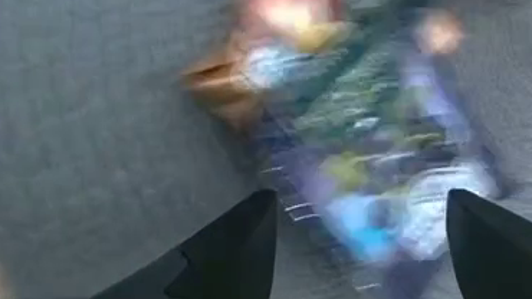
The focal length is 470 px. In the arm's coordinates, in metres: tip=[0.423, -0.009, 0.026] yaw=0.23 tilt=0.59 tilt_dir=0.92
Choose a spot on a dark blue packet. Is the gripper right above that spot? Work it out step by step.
Dark blue packet: at (383, 157)
Where the gripper would land: (328, 203)
Offset right in the image ~ 0.016 m
Offset up in the image ~ 0.013 m
Image right, in the arm's axes = (cos(yaw), sin(yaw)) = (cos(0.23), sin(0.23)) = (0.974, 0.228)
Image up, in the arm's axes = (-sin(yaw), cos(yaw)) = (-0.228, 0.974)
Move = offset right * image right + offset up * image up = 0.016 * (0.974, 0.228) + 0.013 * (-0.228, 0.974) = (0.013, 0.016) m
New position = tip + move = (0.423, -0.009) + (0.013, 0.016) = (0.436, 0.007) m
Distance to move = sqrt(0.013**2 + 0.016**2) = 0.021 m
Lined up (within 0.02 m)? 0.021 >= 0.02, so no
